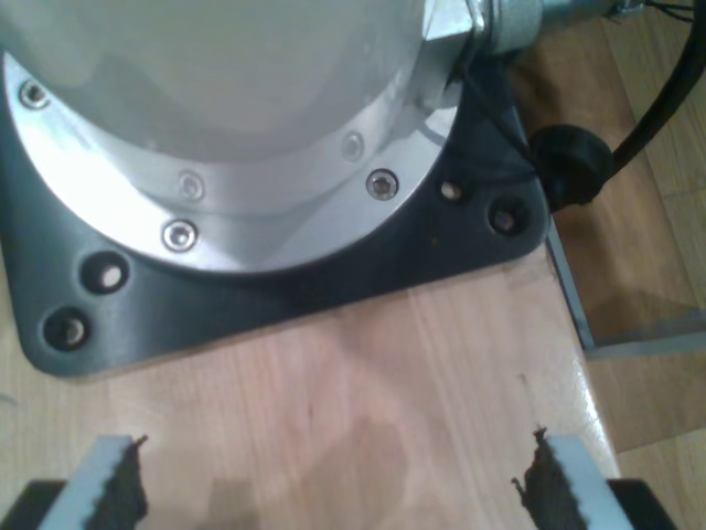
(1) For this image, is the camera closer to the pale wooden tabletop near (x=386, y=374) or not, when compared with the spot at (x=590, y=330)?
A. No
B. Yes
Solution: B
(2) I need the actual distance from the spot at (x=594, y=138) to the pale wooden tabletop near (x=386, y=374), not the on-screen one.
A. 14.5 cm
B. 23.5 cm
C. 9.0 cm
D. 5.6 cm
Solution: C
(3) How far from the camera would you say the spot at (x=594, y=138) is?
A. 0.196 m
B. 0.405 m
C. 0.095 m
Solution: A
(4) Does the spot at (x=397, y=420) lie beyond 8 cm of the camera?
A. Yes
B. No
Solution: A
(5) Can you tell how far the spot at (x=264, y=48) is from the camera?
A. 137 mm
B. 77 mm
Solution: B
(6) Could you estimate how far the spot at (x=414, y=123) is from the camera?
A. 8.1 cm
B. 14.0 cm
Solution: B
